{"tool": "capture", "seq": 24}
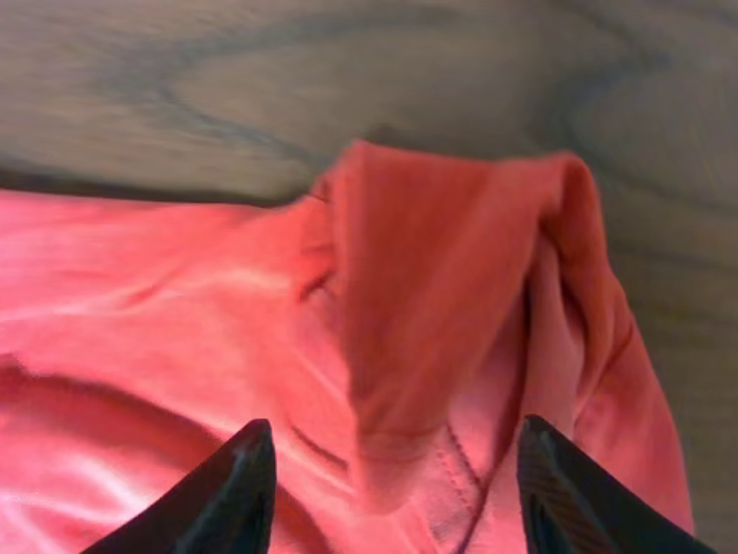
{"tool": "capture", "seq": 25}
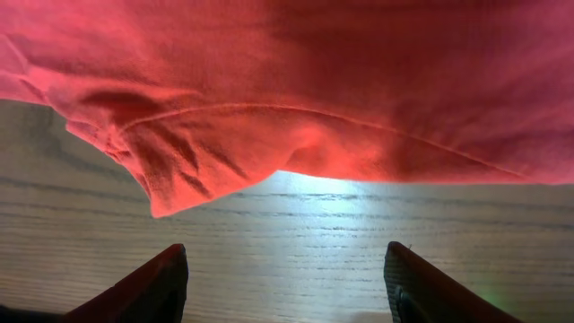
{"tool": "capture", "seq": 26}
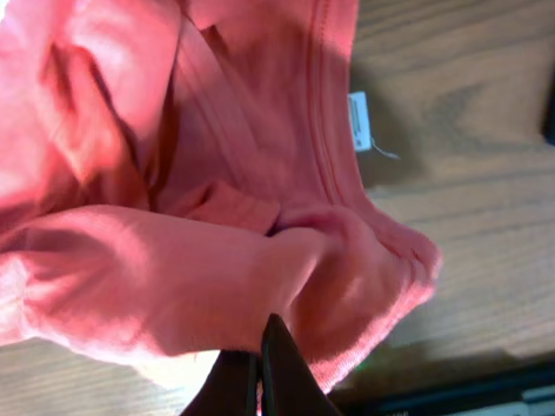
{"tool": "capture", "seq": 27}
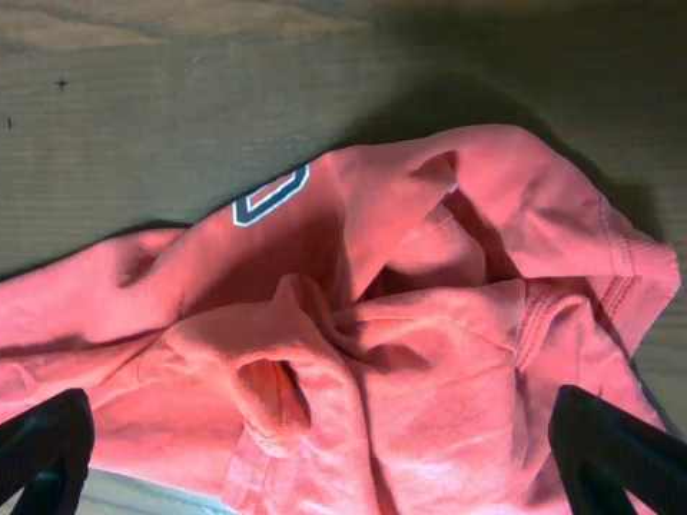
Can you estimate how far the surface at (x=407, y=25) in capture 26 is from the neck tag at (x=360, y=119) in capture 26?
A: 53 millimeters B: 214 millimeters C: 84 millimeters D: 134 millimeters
A
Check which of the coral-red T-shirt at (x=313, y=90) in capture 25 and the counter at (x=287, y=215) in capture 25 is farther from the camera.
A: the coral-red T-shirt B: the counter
B
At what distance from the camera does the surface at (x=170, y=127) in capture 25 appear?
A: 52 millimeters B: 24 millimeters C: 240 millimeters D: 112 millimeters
D
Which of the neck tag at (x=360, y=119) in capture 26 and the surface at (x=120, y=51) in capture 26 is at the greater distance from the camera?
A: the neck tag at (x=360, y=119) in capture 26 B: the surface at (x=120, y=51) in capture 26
A
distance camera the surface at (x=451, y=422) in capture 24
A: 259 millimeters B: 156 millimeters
B
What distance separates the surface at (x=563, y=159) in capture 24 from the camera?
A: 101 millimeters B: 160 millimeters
B
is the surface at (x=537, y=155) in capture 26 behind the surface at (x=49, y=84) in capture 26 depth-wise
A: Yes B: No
A
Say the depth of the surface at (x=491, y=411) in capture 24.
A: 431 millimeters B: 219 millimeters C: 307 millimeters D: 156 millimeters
D
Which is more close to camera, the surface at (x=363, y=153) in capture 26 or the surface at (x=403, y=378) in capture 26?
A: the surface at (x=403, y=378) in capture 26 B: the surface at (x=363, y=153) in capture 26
B
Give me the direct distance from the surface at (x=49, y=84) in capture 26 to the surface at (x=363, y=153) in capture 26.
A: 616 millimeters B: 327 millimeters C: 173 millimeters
C
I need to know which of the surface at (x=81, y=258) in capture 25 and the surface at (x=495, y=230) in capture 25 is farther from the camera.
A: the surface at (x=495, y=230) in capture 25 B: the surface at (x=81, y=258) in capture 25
B
